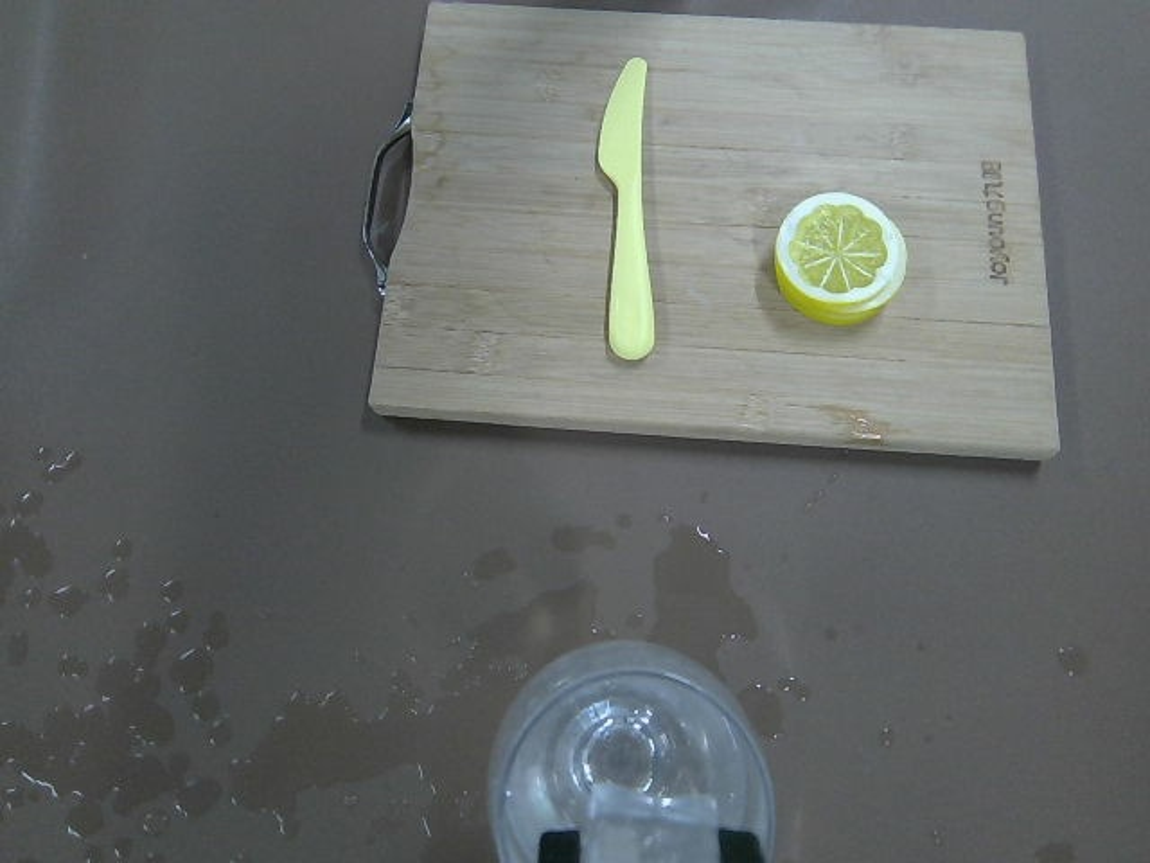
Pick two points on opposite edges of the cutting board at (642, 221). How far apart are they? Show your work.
Actual size ≈ 32.2 cm
Endpoints: (408, 206), (1041, 247)
Size in pixels = sqrt((1041 - 408)^2 + (247 - 206)^2) = 634 px
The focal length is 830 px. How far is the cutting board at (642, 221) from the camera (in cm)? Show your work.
Distance from the camera = focal length * actual size / size in pixels = 830 * 32.2 / 634 = 42.2 cm
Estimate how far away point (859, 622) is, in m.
0.385
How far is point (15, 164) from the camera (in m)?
0.462
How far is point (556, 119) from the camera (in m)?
0.444
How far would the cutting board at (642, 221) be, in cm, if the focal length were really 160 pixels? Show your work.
Distance from the camera = focal length * actual size / size in pixels = 160 * 32.2 / 634 = 8.1 cm
